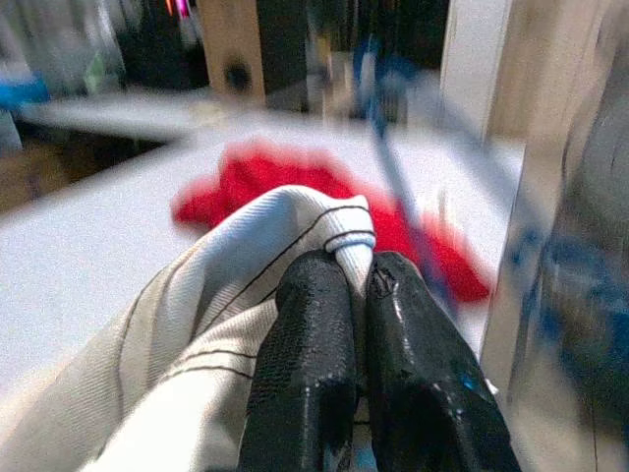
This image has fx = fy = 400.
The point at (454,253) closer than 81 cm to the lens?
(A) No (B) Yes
B
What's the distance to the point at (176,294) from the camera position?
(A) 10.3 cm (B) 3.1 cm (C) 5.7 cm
A
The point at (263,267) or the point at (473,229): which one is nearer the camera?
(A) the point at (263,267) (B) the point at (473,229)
A
